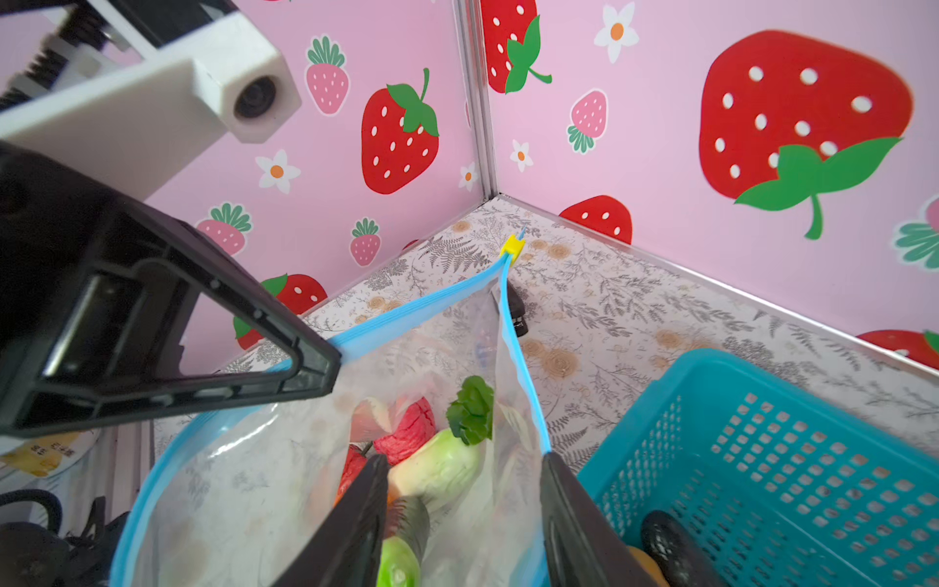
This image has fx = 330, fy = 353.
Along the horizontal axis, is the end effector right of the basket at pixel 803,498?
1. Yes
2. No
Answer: 2.
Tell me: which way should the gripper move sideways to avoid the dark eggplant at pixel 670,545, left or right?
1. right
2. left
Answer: 2.
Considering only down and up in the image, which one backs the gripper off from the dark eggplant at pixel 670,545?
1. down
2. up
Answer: 2.
